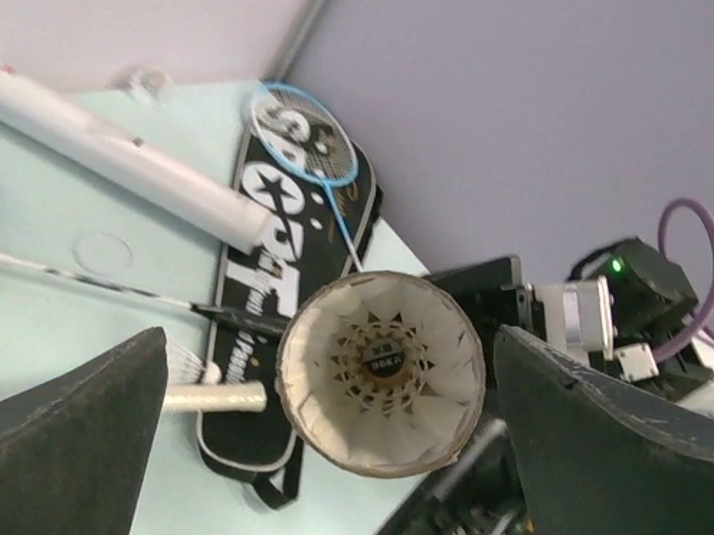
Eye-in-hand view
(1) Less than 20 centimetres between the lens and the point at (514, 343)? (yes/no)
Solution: Yes.
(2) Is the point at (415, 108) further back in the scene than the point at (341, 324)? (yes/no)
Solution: Yes.
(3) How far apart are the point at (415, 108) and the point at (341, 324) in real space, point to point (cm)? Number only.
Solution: 84.2
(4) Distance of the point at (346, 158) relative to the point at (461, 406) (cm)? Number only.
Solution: 87.0
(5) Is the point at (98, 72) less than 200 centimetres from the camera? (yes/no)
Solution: Yes.
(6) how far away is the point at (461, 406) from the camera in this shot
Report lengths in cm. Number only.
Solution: 17.4
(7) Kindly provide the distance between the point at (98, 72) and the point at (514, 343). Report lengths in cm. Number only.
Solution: 83.4
